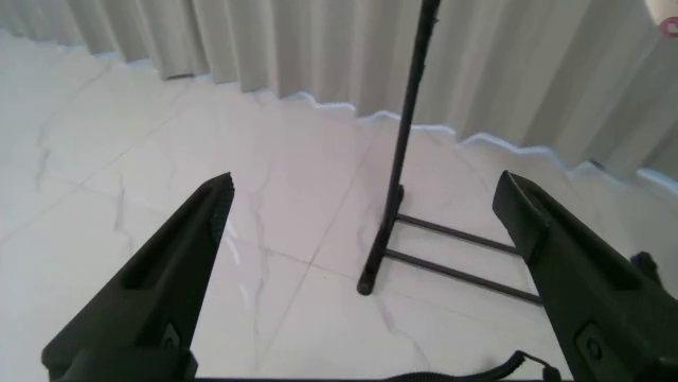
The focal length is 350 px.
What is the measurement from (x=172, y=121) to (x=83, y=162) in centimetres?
34.2

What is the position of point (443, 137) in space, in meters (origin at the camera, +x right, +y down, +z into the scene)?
(0.426, -0.218, 1.369)

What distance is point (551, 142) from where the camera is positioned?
1.300 metres

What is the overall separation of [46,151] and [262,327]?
1.027 m

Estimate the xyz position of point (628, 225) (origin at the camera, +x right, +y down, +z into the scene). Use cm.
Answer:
(92.2, 10.4, 107.4)

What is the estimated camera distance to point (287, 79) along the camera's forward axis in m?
1.461

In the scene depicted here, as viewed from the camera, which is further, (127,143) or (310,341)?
(127,143)

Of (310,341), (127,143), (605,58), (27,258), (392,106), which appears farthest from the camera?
(392,106)

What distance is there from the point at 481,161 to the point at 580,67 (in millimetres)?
419

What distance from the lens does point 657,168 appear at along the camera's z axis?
1215 millimetres

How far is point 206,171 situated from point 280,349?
2.150 ft

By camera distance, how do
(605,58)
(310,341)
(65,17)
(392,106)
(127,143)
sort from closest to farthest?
(310,341)
(605,58)
(127,143)
(392,106)
(65,17)

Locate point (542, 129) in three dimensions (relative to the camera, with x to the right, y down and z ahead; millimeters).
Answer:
(765, -231, 1267)

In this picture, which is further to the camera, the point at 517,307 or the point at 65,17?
the point at 65,17

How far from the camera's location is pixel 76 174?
110.8cm

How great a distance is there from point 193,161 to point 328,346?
77.8 cm

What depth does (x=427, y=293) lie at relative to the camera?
870 millimetres

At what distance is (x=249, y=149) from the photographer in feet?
4.122

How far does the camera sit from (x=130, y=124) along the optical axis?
4.343 feet

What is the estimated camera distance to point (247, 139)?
129.8 centimetres

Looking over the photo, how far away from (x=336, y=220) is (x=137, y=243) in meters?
0.553

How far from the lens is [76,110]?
136.8cm

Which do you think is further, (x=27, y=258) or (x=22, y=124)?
(x=22, y=124)
